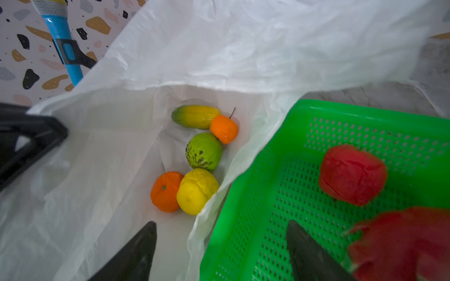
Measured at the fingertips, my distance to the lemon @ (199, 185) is 165mm.
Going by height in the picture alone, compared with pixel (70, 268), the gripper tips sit higher.
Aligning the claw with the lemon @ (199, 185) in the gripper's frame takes 33mm left and 90mm down.
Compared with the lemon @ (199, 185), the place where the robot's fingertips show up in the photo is lower.
